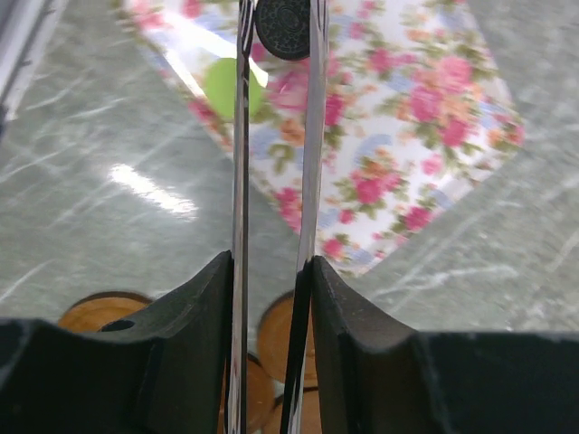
1. Estimate the distance from the camera to the floral tray at x=426, y=117.
30.5 cm
2. What's the distance to the dark round biscuit at x=281, y=27 from the camera position?
15.3 cm
3. camera to the spot at x=47, y=107 distance pls
25.8 cm
